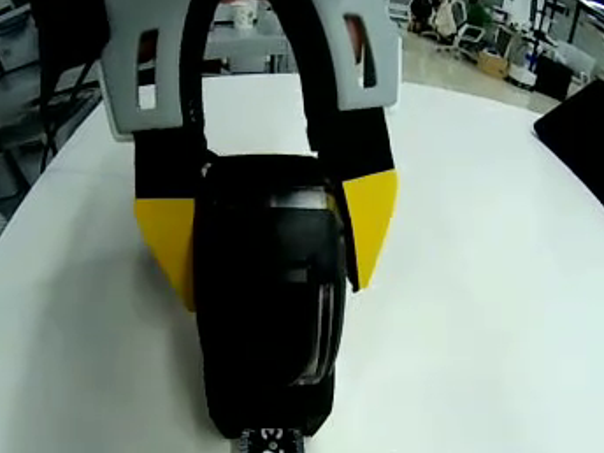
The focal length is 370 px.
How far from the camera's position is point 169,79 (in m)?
0.106

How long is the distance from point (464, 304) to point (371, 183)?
10.4 centimetres

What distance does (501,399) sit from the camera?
0.144 meters

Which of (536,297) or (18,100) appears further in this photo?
(18,100)

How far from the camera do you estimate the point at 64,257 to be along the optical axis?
0.195 meters

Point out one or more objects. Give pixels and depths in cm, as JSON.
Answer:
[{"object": "black tape measure case", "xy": [267, 294], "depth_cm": 9.3}]

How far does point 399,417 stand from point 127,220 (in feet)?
0.642

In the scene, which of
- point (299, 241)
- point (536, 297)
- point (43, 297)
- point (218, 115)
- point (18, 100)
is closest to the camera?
point (299, 241)

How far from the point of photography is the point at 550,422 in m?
0.134

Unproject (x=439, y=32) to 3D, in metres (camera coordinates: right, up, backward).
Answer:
(1.833, 2.661, -4.247)

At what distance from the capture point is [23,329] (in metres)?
0.153

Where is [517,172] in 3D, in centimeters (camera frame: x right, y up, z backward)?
(20.9, 6.3, -32.2)

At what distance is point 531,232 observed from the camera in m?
0.248

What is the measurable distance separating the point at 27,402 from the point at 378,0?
215 millimetres

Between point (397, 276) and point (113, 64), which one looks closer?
point (113, 64)

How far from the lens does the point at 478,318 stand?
0.591 ft

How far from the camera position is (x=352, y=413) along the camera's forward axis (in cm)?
13.6

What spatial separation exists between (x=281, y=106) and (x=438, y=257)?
23.6cm
